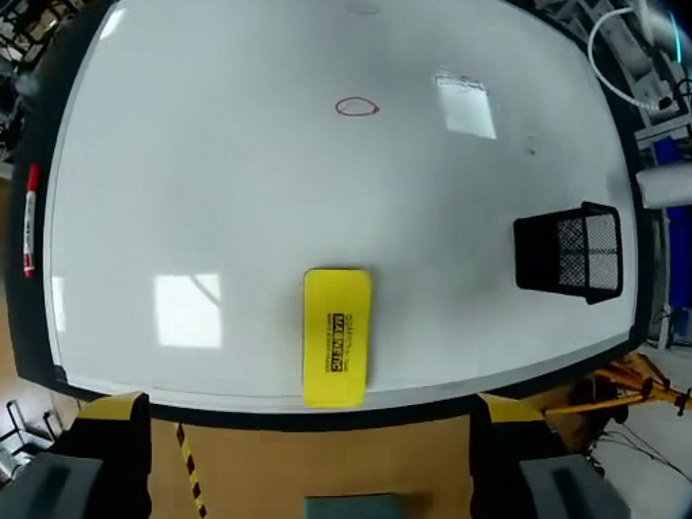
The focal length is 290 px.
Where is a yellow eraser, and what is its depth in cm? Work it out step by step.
Position in the image: (337, 296)
Endpoints: (304, 338), (367, 338)
Size in the image = 367 − 304 = 63 px
Real size ≈ 4.8 cm
Distance from the camera = focal length × real size / size in the image = 290 × 4.8 / 63 = 22.1 cm
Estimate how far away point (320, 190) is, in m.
0.230
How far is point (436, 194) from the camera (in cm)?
23.2
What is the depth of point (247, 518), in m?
1.065
